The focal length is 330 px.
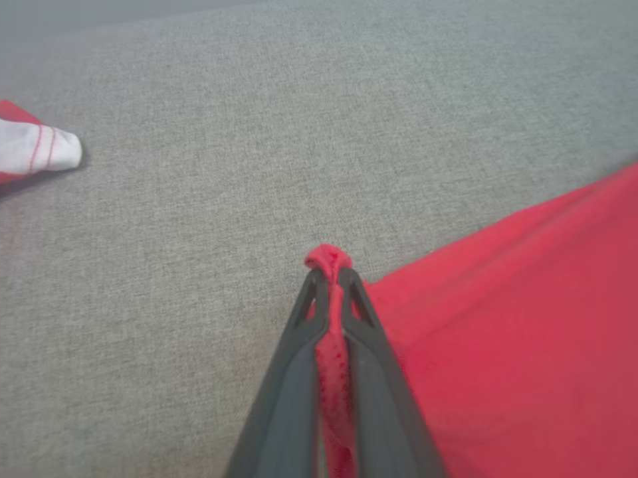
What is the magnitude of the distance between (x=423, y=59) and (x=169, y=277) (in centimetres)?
18.3

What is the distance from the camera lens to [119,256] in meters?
0.143

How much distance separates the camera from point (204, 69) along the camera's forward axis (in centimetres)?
19.5

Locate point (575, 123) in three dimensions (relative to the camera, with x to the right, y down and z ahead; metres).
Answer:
(0.139, -0.063, 0.166)

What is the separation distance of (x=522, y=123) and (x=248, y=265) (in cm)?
15.7

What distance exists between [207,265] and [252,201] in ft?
0.112

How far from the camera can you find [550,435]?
4.08 inches

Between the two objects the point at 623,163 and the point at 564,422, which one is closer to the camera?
the point at 564,422

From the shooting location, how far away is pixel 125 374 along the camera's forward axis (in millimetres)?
124

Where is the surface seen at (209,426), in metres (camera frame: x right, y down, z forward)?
(-0.038, 0.065, 0.116)

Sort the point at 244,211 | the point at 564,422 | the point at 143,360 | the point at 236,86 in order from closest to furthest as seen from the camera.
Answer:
the point at 564,422 < the point at 143,360 < the point at 244,211 < the point at 236,86

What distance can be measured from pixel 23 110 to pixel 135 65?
0.064 m

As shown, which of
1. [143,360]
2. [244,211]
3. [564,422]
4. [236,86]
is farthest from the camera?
[236,86]

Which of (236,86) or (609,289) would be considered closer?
(609,289)

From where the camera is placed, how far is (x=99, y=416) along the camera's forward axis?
11.9 cm

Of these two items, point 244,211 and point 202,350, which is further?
point 244,211

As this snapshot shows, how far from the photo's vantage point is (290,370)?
0.220ft

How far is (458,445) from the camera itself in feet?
0.340

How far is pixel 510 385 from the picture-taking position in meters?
0.111

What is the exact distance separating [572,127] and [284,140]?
15.3cm

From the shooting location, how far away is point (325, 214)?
147 mm

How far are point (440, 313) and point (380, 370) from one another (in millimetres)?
63

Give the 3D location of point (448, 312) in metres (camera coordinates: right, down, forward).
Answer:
(0.048, 0.028, 0.121)
